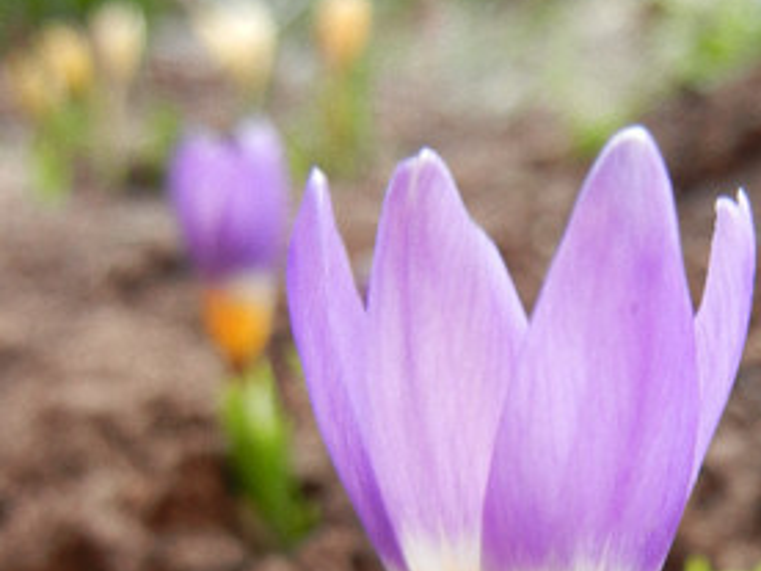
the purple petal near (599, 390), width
roughly 0.5 in
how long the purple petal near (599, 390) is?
roughly 1.2 in
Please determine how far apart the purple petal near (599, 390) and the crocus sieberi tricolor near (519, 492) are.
roughly 0.4 in
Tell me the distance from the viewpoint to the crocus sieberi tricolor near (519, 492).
roughly 6.0 in
